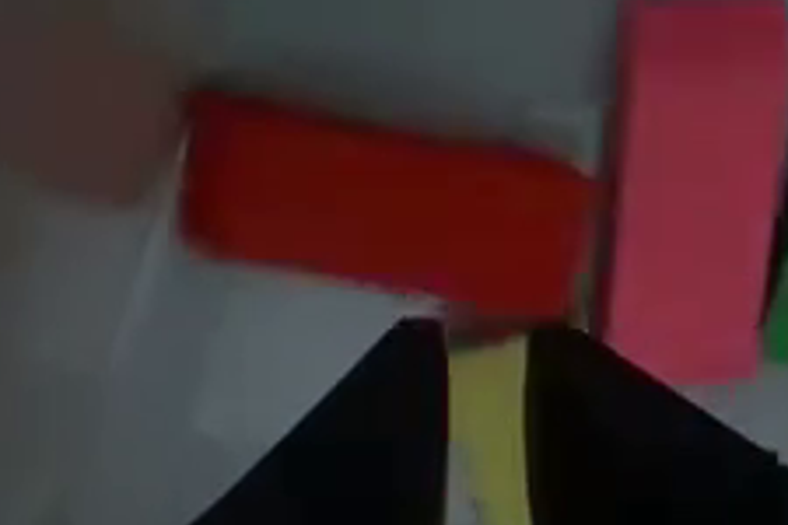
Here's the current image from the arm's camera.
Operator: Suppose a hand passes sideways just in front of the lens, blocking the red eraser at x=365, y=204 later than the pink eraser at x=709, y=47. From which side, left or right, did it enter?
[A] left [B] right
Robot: B
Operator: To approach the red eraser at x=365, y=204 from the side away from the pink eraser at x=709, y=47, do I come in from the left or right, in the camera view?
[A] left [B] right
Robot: A
